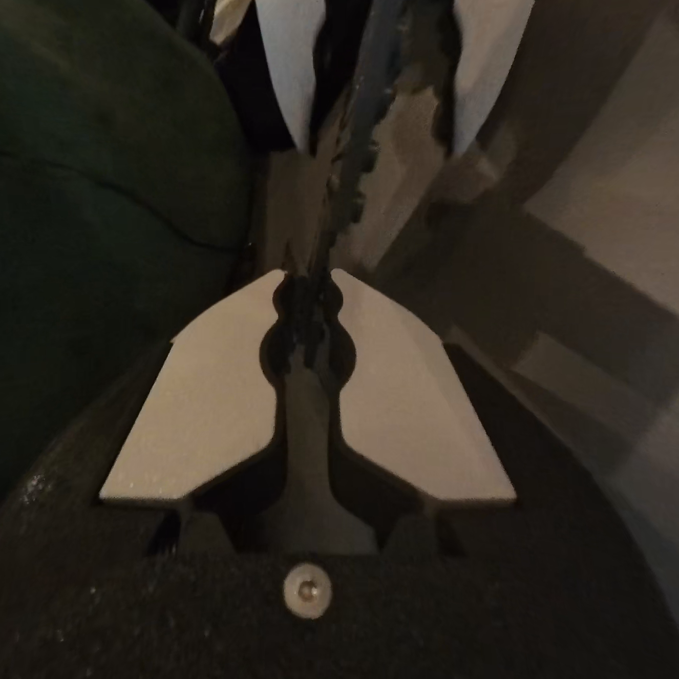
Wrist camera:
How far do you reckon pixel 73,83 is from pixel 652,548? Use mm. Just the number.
303
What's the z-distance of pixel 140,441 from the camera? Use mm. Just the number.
71
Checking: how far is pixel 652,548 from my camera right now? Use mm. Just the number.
117
